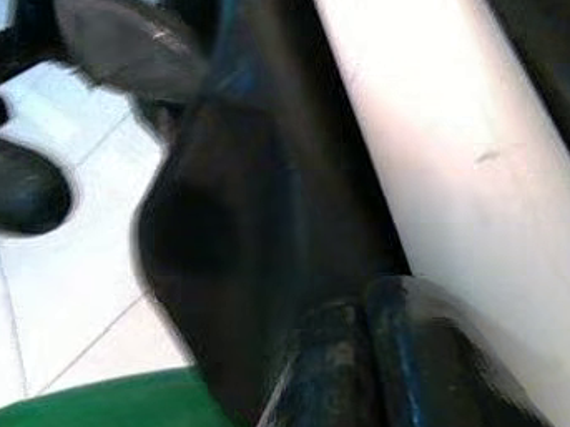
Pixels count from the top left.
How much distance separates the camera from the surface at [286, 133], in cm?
12.3 centimeters
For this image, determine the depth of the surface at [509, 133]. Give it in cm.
10.5 centimeters
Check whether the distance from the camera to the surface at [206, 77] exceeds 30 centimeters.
No
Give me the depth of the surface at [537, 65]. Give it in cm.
12.2 centimeters
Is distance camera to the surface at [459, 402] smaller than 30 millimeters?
No
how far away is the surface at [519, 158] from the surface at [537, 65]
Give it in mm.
29 millimeters
